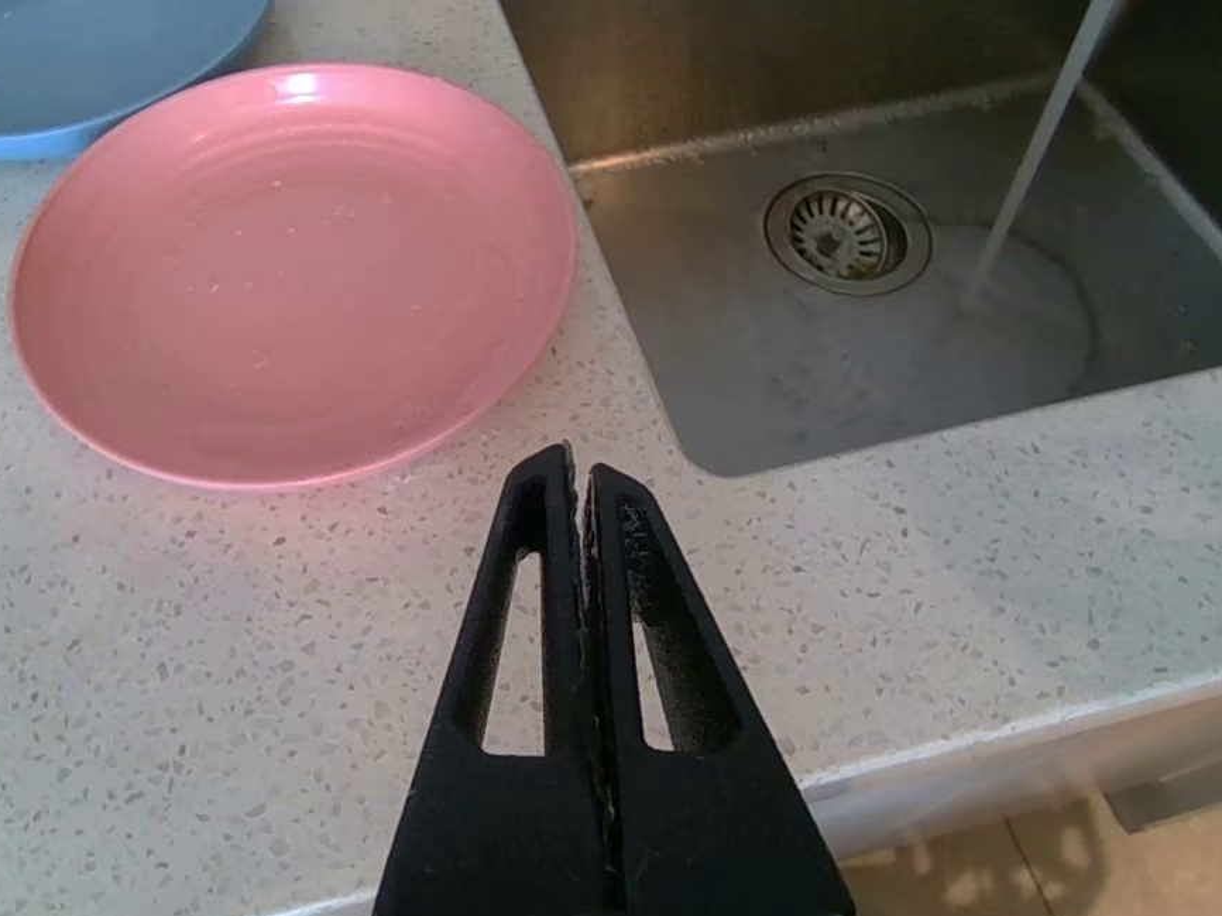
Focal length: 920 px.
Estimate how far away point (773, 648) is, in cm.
27.8
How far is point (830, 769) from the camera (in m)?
0.26
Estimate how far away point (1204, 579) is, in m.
0.28
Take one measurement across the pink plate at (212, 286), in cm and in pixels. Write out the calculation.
Actual size ≈ 20.7 cm
Edge pixels: (11, 316), (575, 235)
Size in the image = √((575 − 11)² + (316 − 235)²) = 570 px
